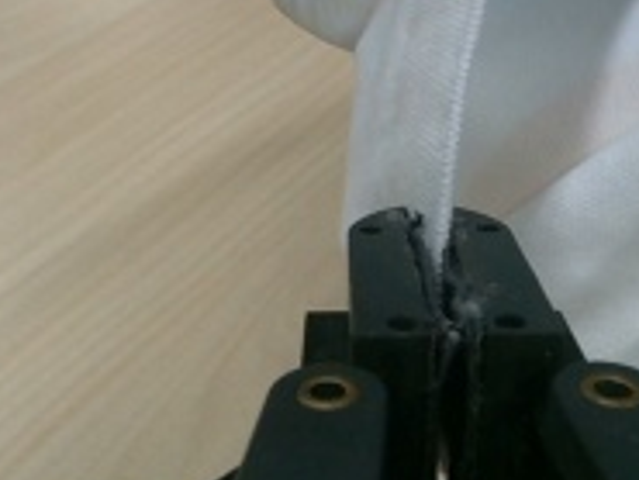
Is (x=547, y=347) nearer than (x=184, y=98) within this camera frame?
Yes

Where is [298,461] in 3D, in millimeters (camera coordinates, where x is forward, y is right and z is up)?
(63, -2, -18)

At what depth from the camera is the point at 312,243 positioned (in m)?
0.296

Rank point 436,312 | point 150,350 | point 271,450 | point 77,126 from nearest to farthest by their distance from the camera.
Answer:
point 271,450
point 436,312
point 150,350
point 77,126

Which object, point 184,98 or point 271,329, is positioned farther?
point 184,98

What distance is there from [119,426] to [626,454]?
212 millimetres

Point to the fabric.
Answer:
(416, 98)

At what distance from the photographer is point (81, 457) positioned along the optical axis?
24.3 centimetres

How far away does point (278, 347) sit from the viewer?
26.4 centimetres

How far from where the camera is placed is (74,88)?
381 mm

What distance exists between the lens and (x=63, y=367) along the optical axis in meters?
0.267

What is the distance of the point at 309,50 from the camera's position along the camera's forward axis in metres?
0.389

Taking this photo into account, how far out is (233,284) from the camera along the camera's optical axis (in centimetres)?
28.5

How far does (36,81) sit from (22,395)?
191 millimetres

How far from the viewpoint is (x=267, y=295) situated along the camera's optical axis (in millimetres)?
281

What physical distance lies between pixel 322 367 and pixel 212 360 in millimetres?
194

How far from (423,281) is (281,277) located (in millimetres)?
194

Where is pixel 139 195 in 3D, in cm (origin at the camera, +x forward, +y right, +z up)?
(32.3, -7.6, 1.9)
